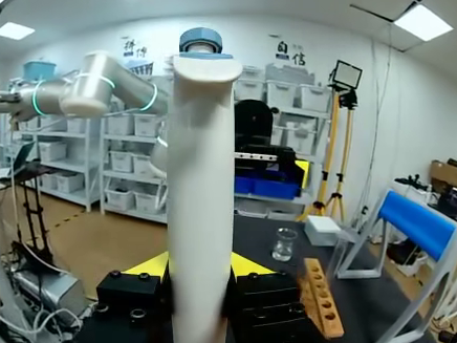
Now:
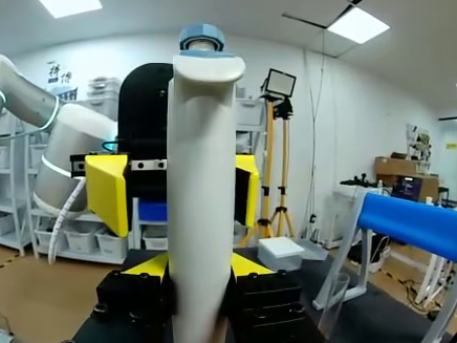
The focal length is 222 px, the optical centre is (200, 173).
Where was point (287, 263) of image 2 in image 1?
[326, 240]
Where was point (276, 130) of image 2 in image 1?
[340, 119]
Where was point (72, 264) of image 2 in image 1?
[136, 222]
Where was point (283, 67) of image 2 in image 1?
[351, 58]
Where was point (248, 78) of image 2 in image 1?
[318, 65]
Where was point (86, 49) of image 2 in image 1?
[160, 26]
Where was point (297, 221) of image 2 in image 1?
[349, 210]
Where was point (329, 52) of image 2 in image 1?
[397, 46]
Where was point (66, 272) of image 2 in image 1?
[128, 229]
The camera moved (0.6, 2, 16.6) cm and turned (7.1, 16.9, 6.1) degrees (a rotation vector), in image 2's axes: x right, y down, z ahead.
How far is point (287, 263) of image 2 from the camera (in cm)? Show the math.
Match in image 1: (326, 240)
Lens distortion: too large to triangulate
Depth ≈ 56.9 cm
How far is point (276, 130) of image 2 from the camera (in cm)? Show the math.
Match in image 1: (340, 119)
Lens distortion: too large to triangulate
Depth ≈ 239.7 cm
